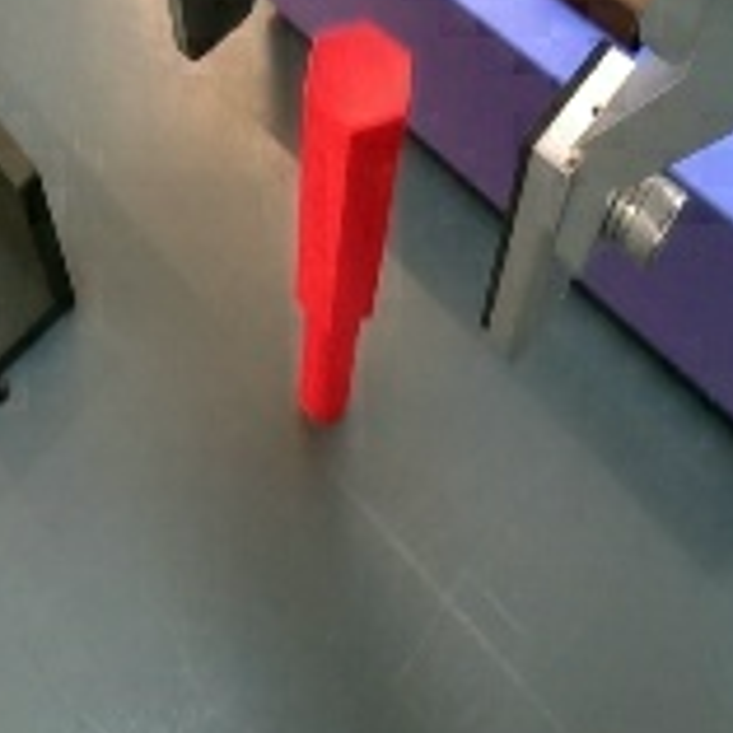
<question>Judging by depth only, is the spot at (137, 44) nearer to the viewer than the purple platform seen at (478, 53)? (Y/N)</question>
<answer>N</answer>
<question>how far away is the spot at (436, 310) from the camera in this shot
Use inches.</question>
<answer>9 inches</answer>
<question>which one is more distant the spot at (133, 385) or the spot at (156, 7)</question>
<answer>the spot at (156, 7)</answer>
